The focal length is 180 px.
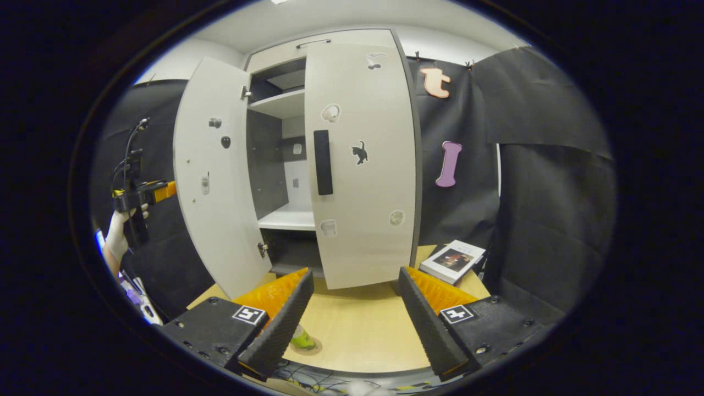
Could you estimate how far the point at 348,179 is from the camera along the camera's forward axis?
1.197 ft

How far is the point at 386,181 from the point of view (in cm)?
38.3

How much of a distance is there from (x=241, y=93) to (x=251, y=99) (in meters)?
0.063

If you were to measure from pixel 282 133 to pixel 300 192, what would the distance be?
0.322 m

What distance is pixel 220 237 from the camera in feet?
1.177

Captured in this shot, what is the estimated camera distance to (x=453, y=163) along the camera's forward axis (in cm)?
87.0

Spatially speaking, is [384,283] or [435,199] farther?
[435,199]

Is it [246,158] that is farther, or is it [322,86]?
[246,158]

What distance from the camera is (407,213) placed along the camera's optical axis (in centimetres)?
41.5

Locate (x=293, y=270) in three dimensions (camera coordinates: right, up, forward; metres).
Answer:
(-0.215, -0.282, 0.570)

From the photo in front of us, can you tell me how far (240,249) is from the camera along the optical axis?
0.435 metres

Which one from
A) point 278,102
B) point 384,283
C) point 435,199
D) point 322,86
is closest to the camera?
point 322,86

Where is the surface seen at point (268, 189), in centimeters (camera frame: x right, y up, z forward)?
(-32.0, 5.5, 61.3)

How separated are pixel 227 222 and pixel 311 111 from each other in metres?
0.385

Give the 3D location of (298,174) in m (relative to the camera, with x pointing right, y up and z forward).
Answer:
(-0.241, 0.139, 0.749)

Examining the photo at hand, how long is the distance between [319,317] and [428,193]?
880mm

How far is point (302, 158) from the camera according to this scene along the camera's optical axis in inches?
28.58

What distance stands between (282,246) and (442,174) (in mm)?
927

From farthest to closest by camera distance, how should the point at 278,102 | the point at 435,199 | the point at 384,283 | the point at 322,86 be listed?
the point at 435,199, the point at 384,283, the point at 278,102, the point at 322,86

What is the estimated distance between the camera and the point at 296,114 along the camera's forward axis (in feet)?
2.045

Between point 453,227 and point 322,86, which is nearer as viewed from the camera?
point 322,86

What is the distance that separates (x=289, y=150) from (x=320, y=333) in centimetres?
81.2

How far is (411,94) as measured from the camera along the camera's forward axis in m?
0.334
